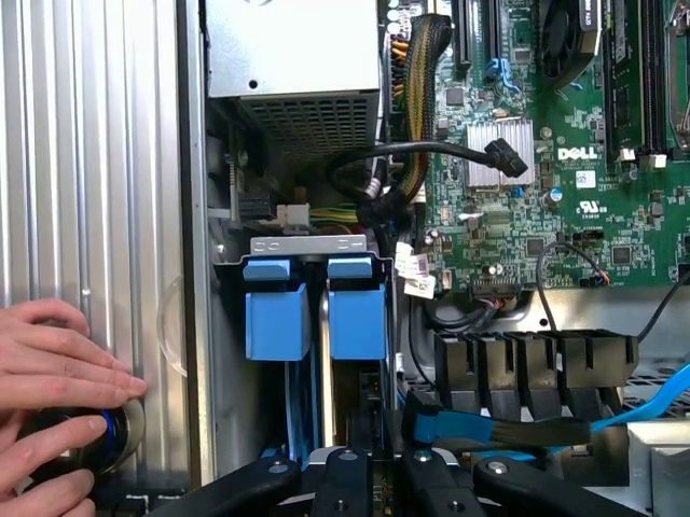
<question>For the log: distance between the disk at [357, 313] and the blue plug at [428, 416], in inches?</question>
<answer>My estimate is 2.0 inches.</answer>
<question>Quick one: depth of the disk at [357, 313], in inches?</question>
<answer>Looks like 6.4 inches.</answer>
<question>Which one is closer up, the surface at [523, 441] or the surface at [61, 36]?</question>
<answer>Pretty sure it's the surface at [523, 441].</answer>
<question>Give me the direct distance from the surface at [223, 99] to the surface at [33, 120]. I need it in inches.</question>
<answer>Estimated: 10.8 inches.</answer>
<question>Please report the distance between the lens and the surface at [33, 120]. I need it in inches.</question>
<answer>Roughly 13.1 inches from the viewpoint.</answer>
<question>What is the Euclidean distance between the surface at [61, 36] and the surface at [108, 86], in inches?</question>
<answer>Around 2.2 inches, point to point.</answer>
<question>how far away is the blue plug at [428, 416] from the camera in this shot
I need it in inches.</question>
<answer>It's roughly 4.9 inches from the lens.</answer>
